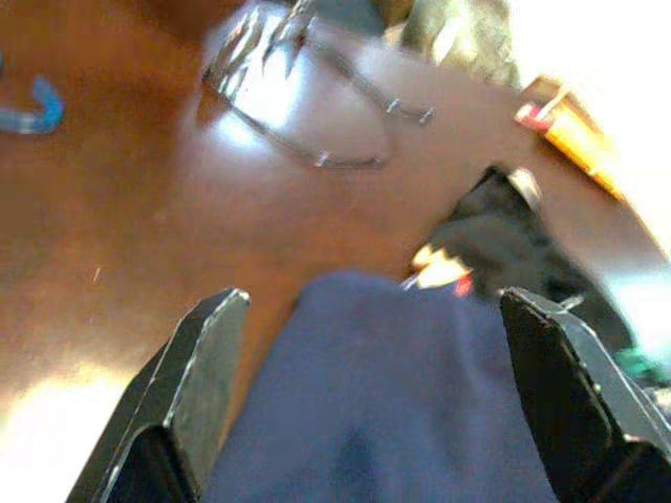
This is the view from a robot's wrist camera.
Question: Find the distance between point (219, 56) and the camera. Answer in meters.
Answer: 0.36 m.

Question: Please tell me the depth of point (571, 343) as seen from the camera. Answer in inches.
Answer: 3 in.

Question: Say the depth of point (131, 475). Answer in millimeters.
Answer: 61 mm.

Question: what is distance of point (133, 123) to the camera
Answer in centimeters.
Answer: 28 cm.

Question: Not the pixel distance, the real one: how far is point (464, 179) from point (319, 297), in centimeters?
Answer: 24 cm.

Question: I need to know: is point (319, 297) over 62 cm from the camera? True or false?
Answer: False.

